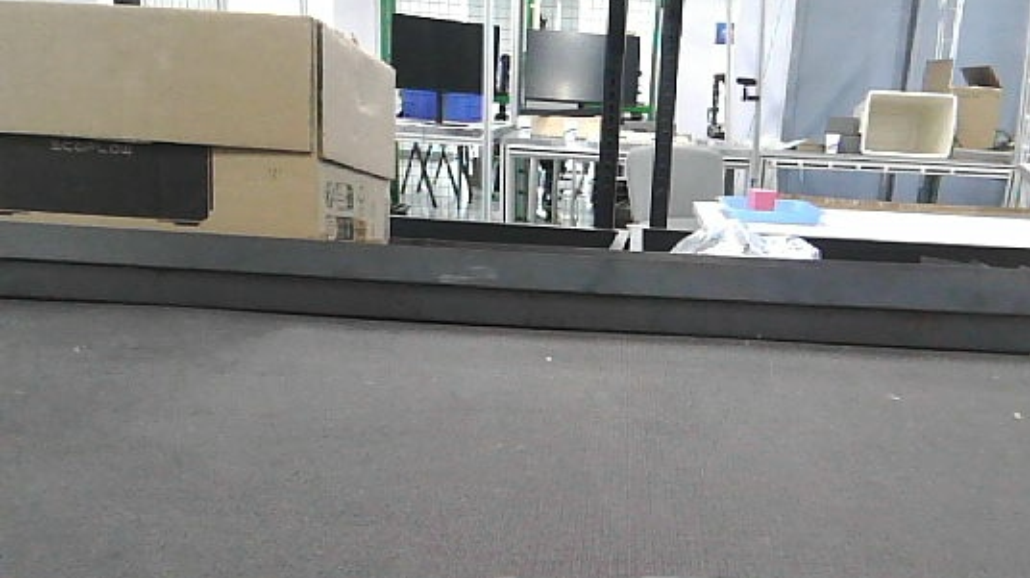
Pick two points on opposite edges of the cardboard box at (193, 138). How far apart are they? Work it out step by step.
Physical size ≈ 20.7 cm
Opposite edges: (188, 228), (202, 11)
Apparent size = √((202 − 188)² + (228 − 11)²) = 217 px
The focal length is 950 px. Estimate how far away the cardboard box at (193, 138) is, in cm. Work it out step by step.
Distance = focal length × physical size ÷ apparent size = 950 × 20.7 ÷ 217 = 90.6 cm
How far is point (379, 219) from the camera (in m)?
1.160
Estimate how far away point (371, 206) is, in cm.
111.4
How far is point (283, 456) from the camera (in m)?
0.600
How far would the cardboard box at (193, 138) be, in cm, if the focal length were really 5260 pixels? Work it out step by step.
Distance = focal length × physical size ÷ apparent size = 5260 × 20.7 ÷ 217 = 501.8 cm
